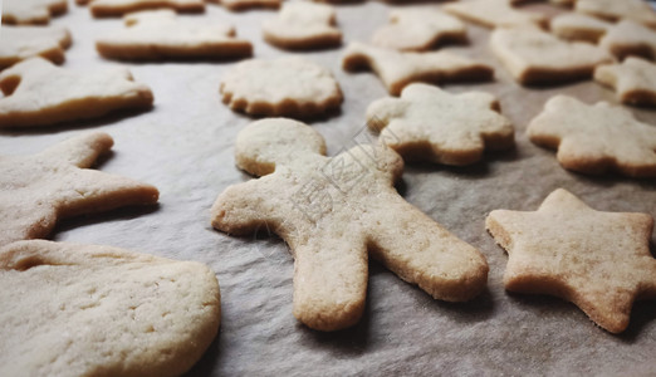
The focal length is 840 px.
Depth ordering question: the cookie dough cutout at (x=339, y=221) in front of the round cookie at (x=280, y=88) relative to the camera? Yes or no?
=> Yes
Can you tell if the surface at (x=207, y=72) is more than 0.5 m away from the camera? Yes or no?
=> No
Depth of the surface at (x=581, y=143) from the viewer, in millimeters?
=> 282 mm
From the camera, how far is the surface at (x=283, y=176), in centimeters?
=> 25.0 cm
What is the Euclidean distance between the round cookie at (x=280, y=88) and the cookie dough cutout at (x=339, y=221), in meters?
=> 0.082 m
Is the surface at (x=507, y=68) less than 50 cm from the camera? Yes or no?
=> Yes
